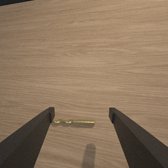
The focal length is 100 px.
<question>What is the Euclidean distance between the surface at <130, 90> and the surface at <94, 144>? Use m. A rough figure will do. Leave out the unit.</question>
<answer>0.11</answer>
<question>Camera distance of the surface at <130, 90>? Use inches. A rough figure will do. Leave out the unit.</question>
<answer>7</answer>
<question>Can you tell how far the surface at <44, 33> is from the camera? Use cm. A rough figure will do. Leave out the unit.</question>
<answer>31</answer>
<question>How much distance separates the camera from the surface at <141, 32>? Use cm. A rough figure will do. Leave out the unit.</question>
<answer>24</answer>
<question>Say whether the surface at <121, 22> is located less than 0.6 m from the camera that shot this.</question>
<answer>Yes</answer>
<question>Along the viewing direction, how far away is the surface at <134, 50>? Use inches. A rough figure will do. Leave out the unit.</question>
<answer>9</answer>
